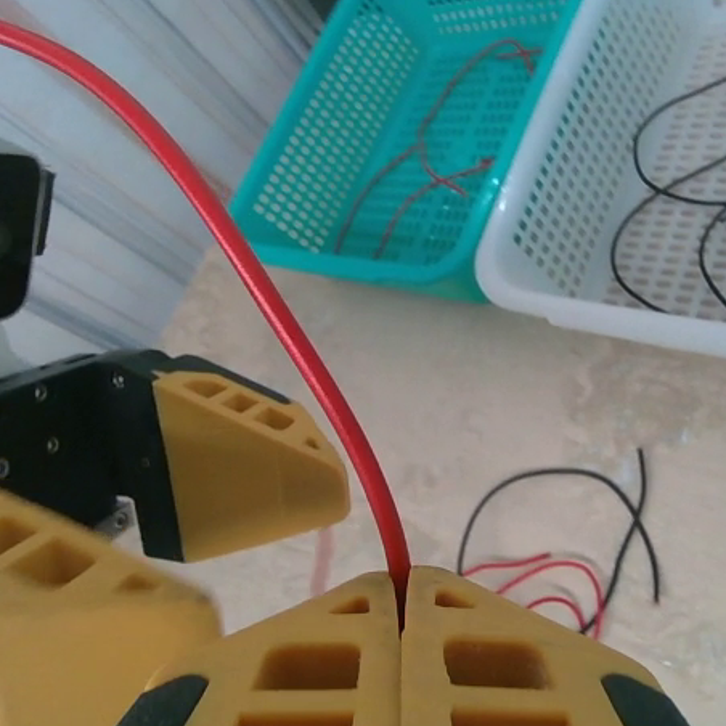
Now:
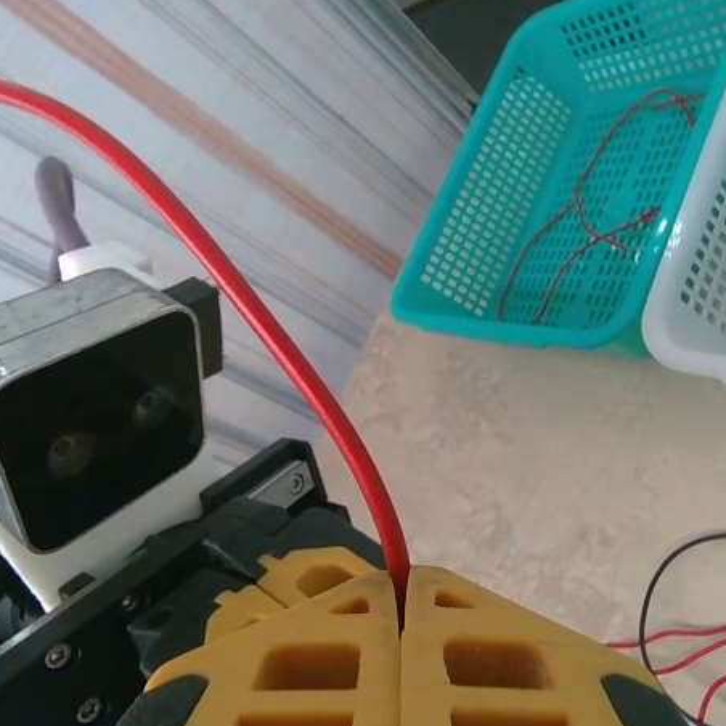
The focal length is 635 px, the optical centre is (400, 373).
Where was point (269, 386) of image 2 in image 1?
[77, 321]
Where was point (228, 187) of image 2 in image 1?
[29, 83]
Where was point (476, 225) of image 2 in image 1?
[315, 158]
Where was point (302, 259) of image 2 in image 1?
[121, 180]
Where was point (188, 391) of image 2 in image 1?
moved
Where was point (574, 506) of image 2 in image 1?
[401, 448]
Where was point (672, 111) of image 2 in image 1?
[514, 63]
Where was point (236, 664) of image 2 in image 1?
on the gripper
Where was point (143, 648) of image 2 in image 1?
moved
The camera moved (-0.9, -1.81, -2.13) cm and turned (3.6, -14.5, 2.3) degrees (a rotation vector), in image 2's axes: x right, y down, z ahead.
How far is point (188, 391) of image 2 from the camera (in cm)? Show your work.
In image 1: it moved, so can't triangulate
Depth ≈ 13.2 cm
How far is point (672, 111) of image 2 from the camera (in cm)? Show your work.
In image 1: (514, 63)
Lens distortion: small
Without the rotation = (514, 63) rotated by (-3.6, 14.5, -2.3) degrees = (673, 81)
Parallax in y = 81 − 111 = -30 px
Pixels from centre = 81 − 373 = -292 px
Depth = (focal length × move down − pixels from centre × move ahead) / parallax = (635 × (-1.81) − (-292) × (-2.13)) / (-30) = (-1149.35 − 621.96) / (-30) = -1771.31 / (-30) = 59.0 cm
